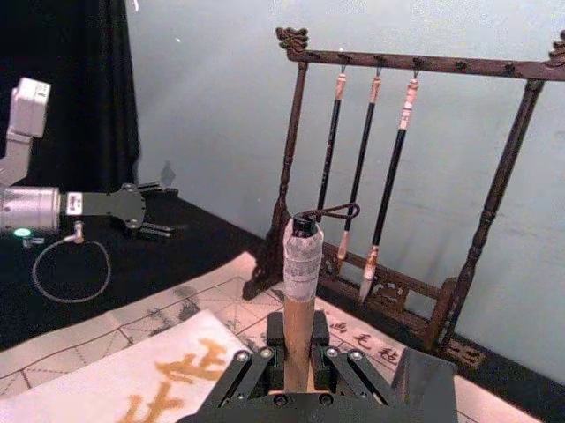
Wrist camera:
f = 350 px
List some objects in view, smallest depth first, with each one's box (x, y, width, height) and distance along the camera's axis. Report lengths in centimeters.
white paper sheet: [0, 310, 245, 113], 36.4 cm
beige calligraphy felt mat: [0, 253, 538, 170], 38.3 cm
dark wooden brush rack: [243, 28, 322, 324], 42.9 cm
black curtain: [0, 0, 139, 191], 95.4 cm

